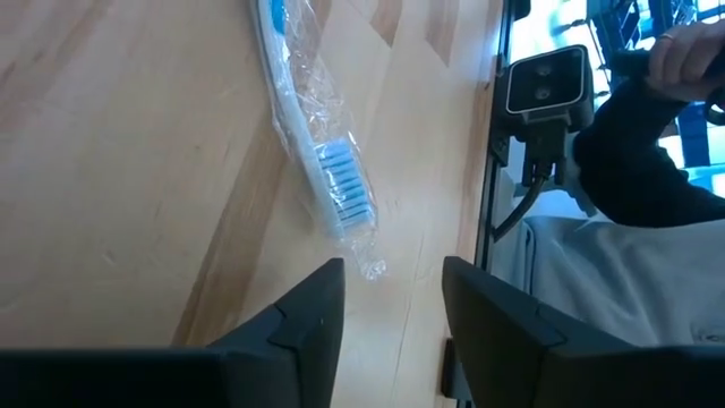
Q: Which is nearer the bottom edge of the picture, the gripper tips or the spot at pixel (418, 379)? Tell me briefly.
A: The spot at pixel (418, 379) is closer to the bottom edge than the gripper tips.
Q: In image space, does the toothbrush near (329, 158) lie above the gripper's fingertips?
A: Yes.
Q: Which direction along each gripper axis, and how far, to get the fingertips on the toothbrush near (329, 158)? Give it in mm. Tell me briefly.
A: Roughly 21mm left, 32mm up and 12mm forward.
